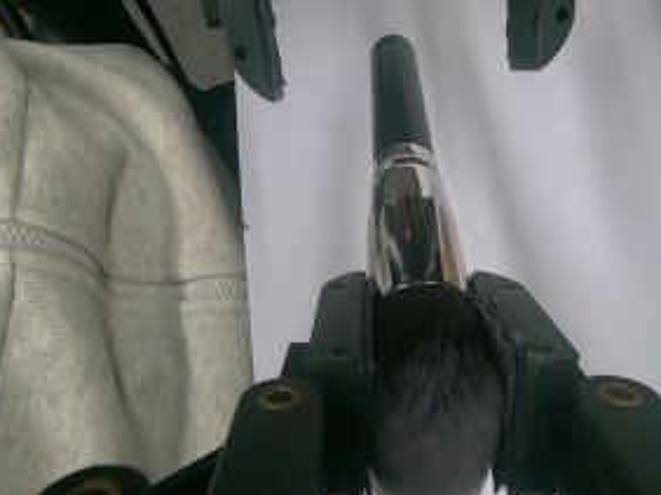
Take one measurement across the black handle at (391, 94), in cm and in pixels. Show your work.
True size ~ 1.3 cm
Endpoints: (373, 97), (419, 91)
Size in pixels = sqrt((419 - 373)**2 + (97 - 91)**2) = 46 px
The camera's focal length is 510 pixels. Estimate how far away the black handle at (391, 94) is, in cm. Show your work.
Depth = focal length * true size / size in pixels = 510 * 1.3 / 46 = 14.4 cm
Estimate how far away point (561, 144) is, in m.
0.221
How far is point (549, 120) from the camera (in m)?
0.224
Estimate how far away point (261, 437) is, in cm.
6.2
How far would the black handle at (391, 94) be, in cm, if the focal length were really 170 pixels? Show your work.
Depth = focal length * true size / size in pixels = 170 * 1.3 / 46 = 4.8 cm
